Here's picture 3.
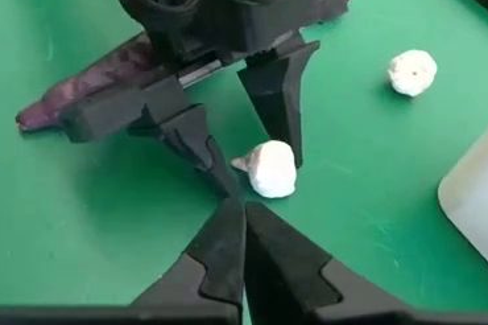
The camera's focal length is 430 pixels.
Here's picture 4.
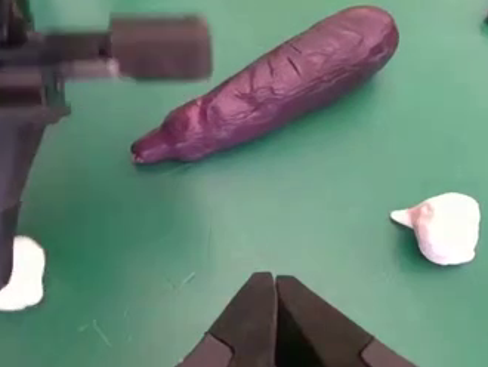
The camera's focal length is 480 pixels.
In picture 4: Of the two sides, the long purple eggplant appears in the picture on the right.
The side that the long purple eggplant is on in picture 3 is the left.
